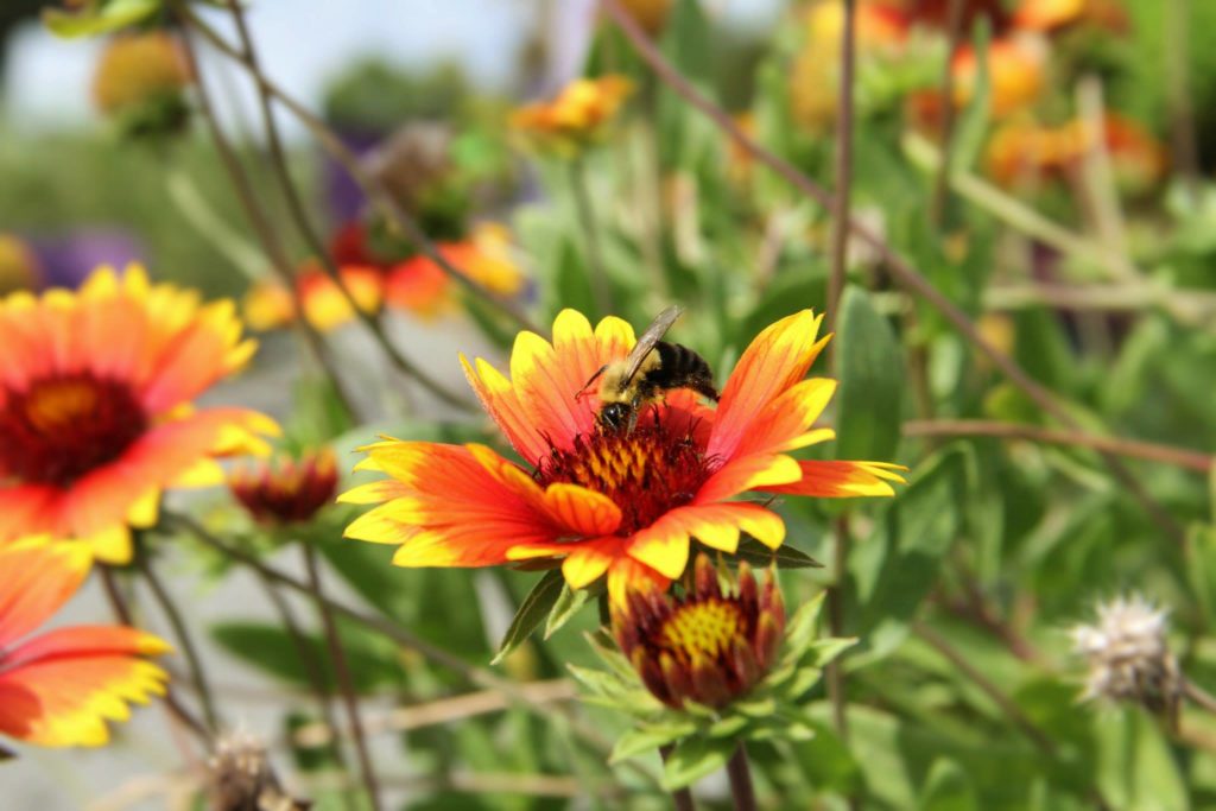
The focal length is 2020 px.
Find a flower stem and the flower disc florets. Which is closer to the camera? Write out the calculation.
Flower stem: pixel (182, 639), depth: about 30.6 cm
Flower disc florets: pixel (634, 469), depth: about 23.9 cm
Comparison: 23.9 < 30.6
Closer: flower disc florets
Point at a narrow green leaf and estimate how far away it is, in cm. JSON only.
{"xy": [867, 381], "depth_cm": 27.8}
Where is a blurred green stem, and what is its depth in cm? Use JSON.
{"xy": [412, 645], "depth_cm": 28.6}
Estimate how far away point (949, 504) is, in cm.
28.4
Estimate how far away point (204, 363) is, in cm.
30.6
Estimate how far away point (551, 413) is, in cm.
24.7
